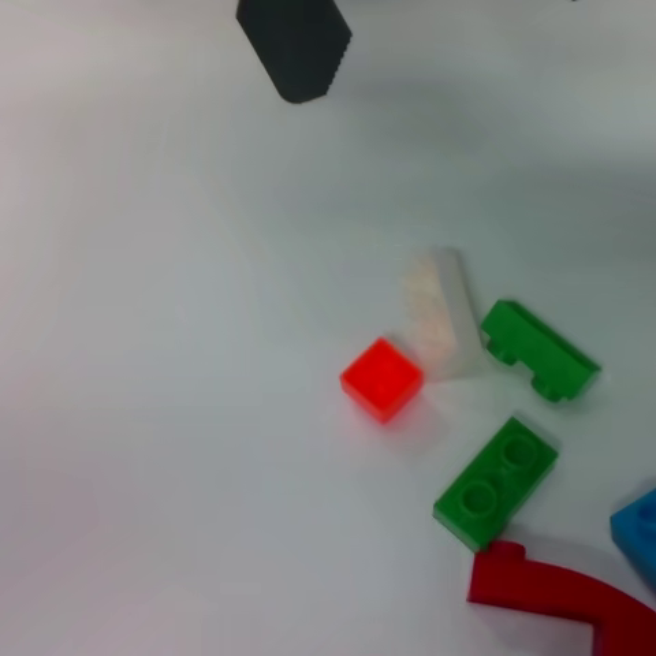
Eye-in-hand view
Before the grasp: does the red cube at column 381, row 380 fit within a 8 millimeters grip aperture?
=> no
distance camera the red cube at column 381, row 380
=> 21.6 centimeters
